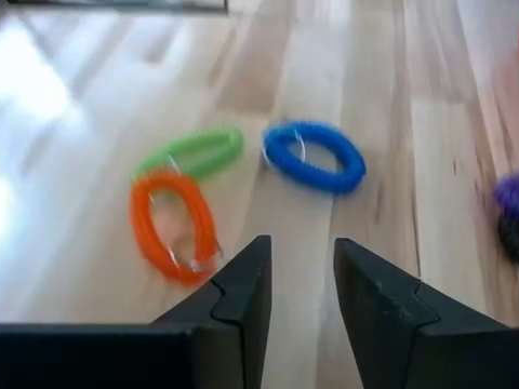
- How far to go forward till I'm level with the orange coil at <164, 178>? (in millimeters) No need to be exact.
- About 77mm
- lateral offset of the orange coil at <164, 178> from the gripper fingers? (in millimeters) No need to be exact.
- 66mm left
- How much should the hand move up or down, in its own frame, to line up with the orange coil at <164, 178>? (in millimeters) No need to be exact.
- 2mm up
